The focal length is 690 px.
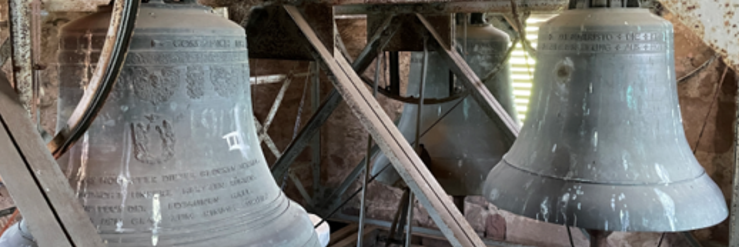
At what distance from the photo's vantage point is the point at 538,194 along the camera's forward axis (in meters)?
1.71

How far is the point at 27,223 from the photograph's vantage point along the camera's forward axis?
857mm

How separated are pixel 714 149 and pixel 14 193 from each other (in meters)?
4.08

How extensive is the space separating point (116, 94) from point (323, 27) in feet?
2.55

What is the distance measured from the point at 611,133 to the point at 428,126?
1.38m

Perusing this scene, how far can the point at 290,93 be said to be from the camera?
5197 millimetres

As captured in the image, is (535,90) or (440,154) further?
(440,154)

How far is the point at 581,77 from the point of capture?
1.73m

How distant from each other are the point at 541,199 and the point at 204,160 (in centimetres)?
86

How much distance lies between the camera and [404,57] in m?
4.93

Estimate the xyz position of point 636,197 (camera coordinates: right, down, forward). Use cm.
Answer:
(63, 17, 161)

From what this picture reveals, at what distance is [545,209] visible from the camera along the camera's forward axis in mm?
1680

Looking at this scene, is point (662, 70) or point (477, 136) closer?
point (662, 70)

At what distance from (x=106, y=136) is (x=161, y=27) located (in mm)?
218

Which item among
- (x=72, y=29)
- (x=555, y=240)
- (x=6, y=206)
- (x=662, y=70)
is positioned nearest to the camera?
(x=72, y=29)

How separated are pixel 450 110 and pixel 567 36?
4.17 ft

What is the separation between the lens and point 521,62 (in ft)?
14.9

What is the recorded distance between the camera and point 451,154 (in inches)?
115

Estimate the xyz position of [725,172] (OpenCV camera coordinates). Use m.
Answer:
(2.10, 0.29, 4.08)

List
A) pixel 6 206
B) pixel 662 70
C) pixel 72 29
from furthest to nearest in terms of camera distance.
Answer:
pixel 6 206 > pixel 662 70 > pixel 72 29

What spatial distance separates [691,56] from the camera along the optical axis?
4069mm

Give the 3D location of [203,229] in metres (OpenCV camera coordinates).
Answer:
(-0.28, 0.18, 1.17)
